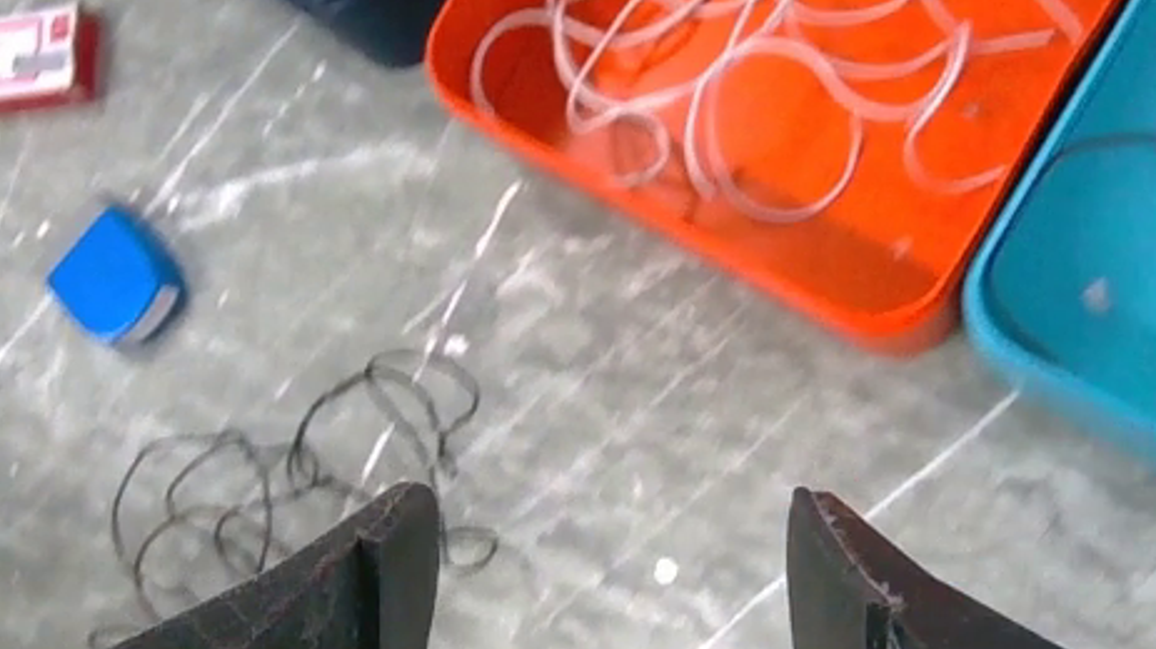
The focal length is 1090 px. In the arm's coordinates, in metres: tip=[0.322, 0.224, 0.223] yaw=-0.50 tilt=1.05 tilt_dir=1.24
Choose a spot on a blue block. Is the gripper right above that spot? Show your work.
Blue block: pixel (116, 283)
Spot straight below the gripper: (823, 530)
Error right in the picture ~ -0.268 m
Error up in the picture ~ 0.097 m
Picture right, in the arm's axes = (cos(yaw), sin(yaw)) = (cos(-0.50), sin(-0.50)) = (0.878, -0.479)
Picture up, in the arm's axes = (-sin(yaw), cos(yaw)) = (0.479, 0.878)
Move = error right * picture right + error up * picture up = -0.268 * (0.878, -0.479) + 0.097 * (0.479, 0.878) = (-0.189, 0.214) m
Goal = tip + move = (0.322, 0.224) + (-0.189, 0.214) = (0.133, 0.438) m
Length of the move = sqrt((-0.189)**2 + 0.214**2) = 0.286 m
Lined up (within 0.02 m)? 0.286 >= 0.02, so no
